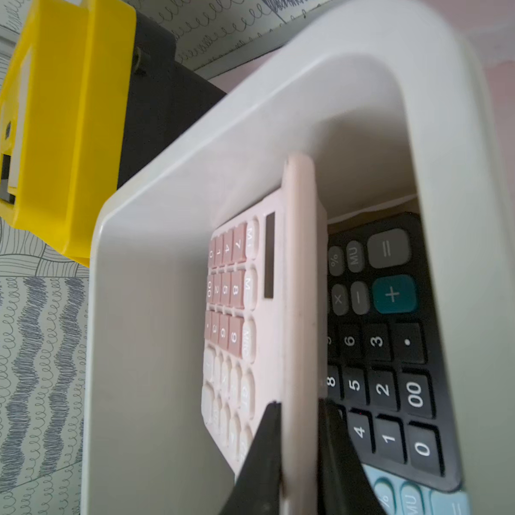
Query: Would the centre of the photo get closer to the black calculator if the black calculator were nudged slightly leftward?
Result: Yes.
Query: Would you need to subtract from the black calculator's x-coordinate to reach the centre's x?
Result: Yes.
